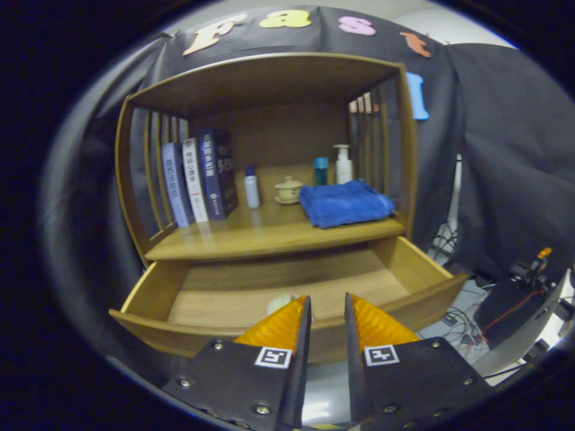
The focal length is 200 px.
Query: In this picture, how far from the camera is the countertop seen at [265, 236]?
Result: Its depth is about 0.370m.
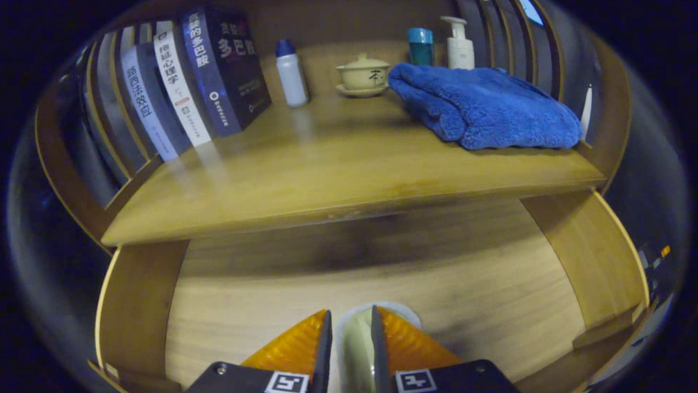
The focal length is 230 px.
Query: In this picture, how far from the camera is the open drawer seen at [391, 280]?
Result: Its depth is about 0.212m.
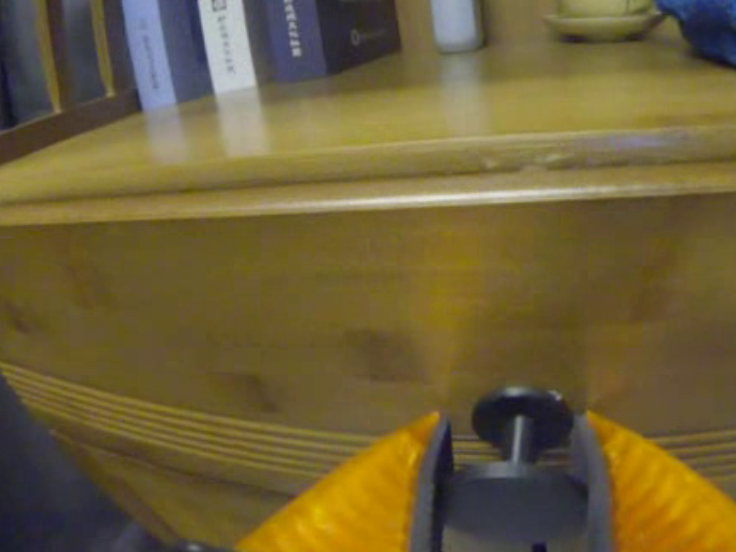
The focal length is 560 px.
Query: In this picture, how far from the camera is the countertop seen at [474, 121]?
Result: Its depth is about 0.145m.
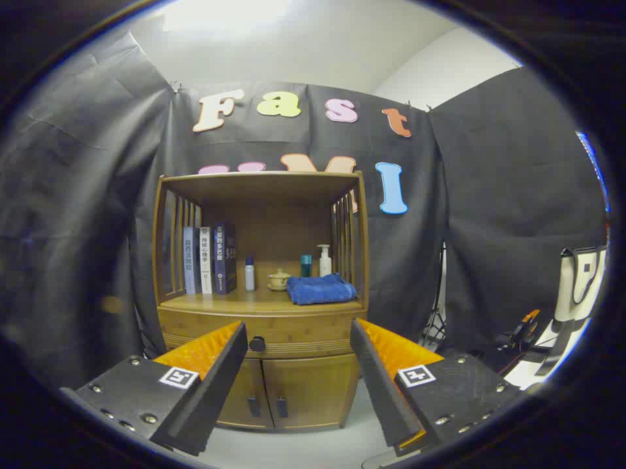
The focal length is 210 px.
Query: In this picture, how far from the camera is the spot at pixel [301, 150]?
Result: Its depth is about 0.990m.
